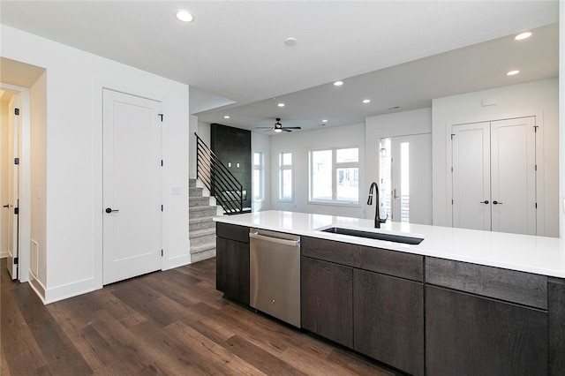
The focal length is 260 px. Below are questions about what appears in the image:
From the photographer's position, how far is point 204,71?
3529 millimetres

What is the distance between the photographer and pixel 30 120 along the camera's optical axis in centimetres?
331

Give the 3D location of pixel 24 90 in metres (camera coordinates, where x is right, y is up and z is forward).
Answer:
(-3.31, 1.25, 3.31)

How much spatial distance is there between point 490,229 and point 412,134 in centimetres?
244

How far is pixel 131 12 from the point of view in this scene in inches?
91.0

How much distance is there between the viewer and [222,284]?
9.48ft

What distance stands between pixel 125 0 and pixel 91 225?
2439 millimetres

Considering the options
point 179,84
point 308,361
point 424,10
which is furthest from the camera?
point 179,84

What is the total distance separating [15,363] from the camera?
74.0 inches

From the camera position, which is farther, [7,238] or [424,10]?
[7,238]

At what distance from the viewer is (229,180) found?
7543 millimetres

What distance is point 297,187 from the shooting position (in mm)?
8828

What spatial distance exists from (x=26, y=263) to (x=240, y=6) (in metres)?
4.10

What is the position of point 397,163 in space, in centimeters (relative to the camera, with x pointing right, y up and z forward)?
(274, 58, 614)

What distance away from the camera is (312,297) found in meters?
2.12

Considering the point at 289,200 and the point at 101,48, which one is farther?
the point at 289,200

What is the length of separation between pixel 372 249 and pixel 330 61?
244 centimetres

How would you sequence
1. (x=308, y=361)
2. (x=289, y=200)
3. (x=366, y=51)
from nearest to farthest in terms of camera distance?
1. (x=308, y=361)
2. (x=366, y=51)
3. (x=289, y=200)

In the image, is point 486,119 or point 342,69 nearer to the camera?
point 342,69

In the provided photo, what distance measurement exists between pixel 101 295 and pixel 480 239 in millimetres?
3786

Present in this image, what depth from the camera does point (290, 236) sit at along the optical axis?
7.43ft

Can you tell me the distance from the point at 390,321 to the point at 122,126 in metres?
3.69

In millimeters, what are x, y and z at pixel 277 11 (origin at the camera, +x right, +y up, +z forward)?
(-43, 1557, 2285)
